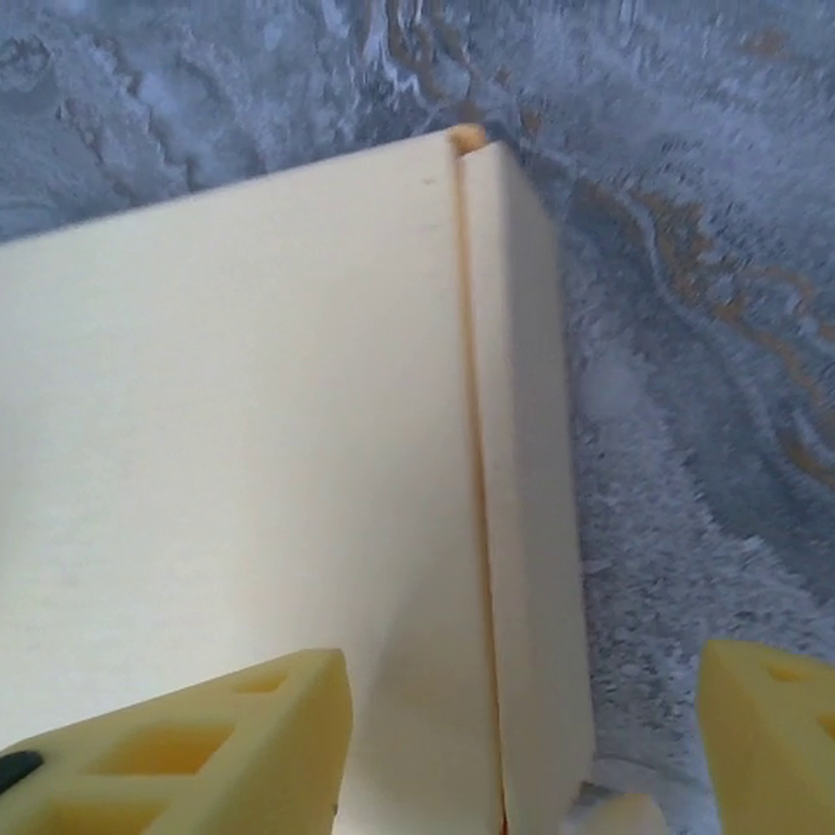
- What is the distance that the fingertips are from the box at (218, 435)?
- 2.5 inches
